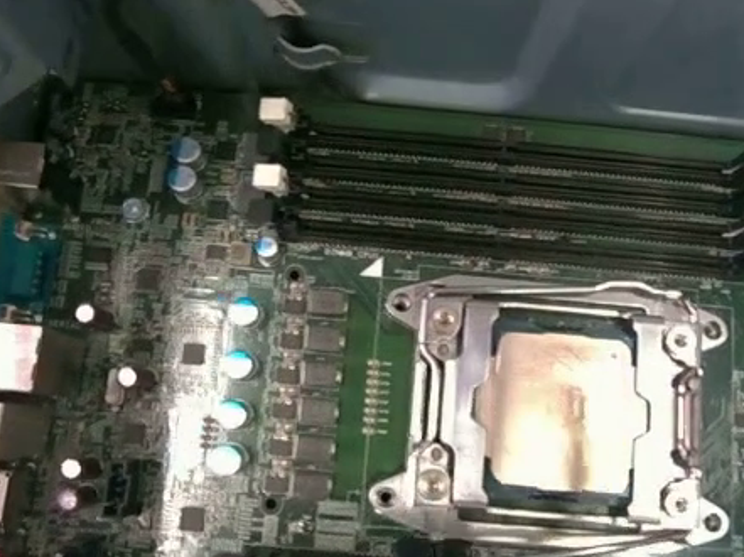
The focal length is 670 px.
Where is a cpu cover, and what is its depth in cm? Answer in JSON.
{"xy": [447, 389], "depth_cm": 18.9}
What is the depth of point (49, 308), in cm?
19.4
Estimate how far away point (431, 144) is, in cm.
20.5
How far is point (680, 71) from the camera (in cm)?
18.3
